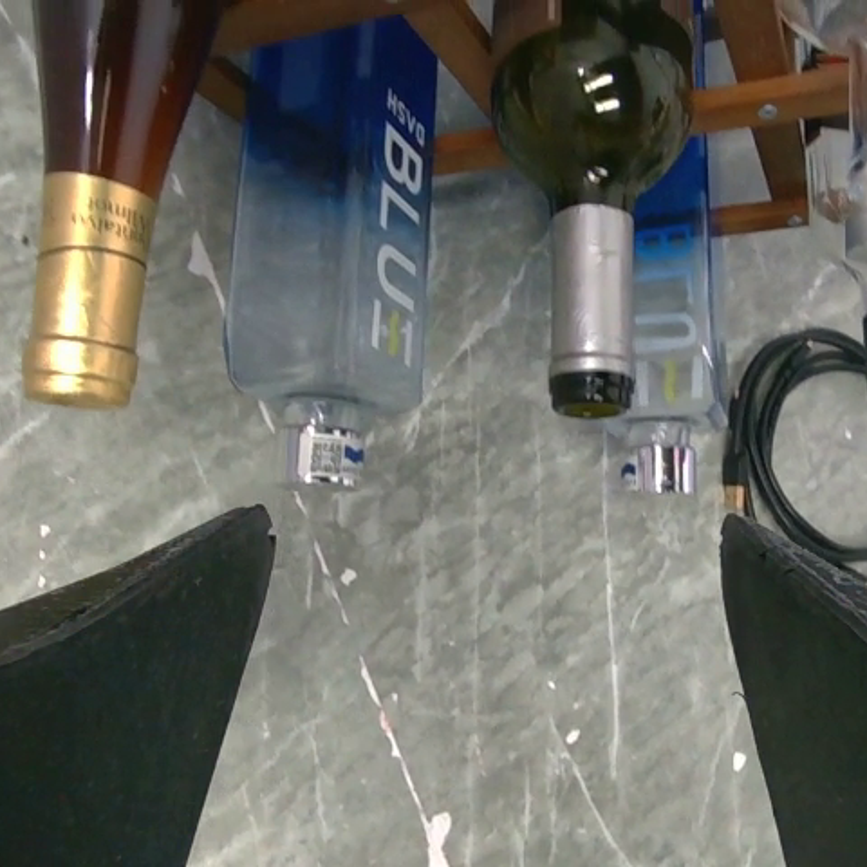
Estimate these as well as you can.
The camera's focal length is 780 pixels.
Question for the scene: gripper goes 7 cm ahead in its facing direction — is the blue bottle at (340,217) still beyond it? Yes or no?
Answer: Yes
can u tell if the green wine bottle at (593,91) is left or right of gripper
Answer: Looks like right.
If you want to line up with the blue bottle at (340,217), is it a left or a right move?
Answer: Left, no doubt.
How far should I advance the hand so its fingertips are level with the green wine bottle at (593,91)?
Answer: Something like 17.2 cm.
